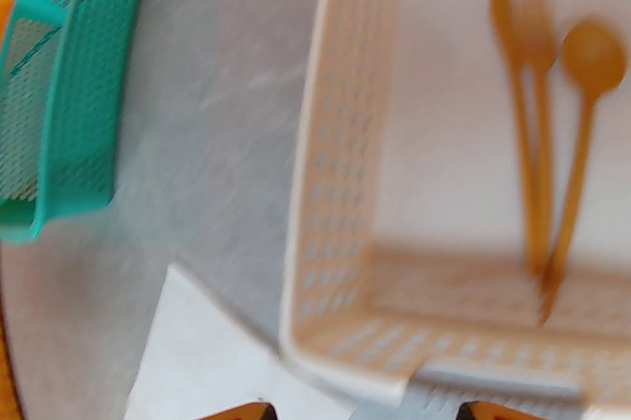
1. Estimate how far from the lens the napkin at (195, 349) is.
It's roughly 0.328 m from the lens.
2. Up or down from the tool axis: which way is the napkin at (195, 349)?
The gripper should go down.
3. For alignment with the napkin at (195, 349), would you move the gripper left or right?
The napkin at (195, 349)? left.
